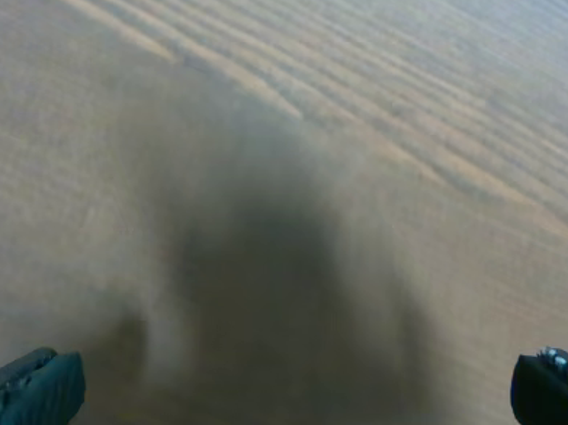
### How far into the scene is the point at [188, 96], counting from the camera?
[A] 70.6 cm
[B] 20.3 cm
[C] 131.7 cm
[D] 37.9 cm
B

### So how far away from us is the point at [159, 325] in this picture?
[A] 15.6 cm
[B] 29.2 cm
A

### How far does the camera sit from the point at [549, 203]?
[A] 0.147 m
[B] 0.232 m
B

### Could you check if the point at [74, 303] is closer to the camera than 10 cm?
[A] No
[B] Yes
A

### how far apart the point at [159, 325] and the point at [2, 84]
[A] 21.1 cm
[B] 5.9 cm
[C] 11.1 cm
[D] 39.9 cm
C

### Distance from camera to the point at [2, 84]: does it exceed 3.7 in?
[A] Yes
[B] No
A

